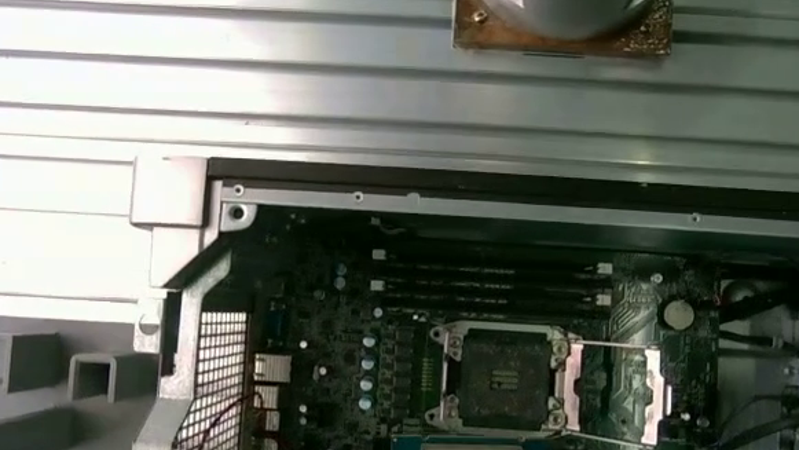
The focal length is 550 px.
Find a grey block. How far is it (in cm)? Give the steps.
Pixel: (32, 365)
Edges: (31, 335), (31, 388)
Span in the image = 388 - 335 = 53 px
Physical span ≈ 3.6 cm
Depth = focal length · physical span / span in the image = 550 · 3.6 / 53 = 37.4 cm
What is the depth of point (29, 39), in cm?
40.8
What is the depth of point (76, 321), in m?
0.389
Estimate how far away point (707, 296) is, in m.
0.366
